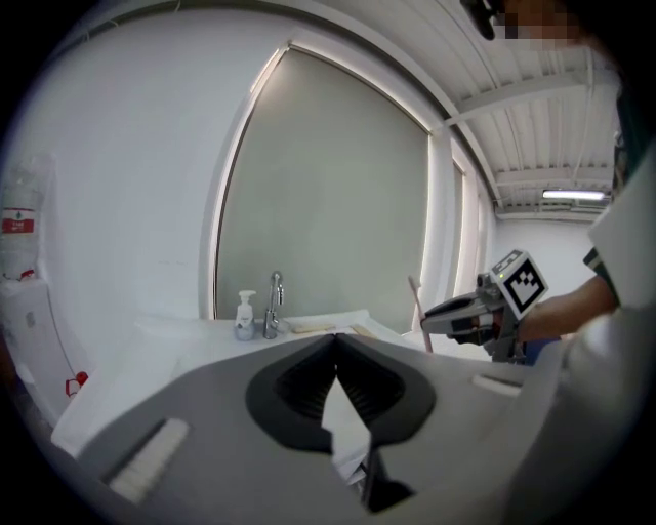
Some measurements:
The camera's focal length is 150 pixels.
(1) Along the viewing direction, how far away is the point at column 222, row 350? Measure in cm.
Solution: 39.5 cm
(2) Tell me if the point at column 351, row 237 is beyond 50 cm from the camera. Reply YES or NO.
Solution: YES
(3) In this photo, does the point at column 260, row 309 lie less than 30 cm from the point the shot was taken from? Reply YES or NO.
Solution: NO
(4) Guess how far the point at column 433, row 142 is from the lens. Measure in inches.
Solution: 47.2 in
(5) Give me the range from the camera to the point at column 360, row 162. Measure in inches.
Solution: 33.7 in
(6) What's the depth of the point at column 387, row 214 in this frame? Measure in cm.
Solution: 100.7 cm
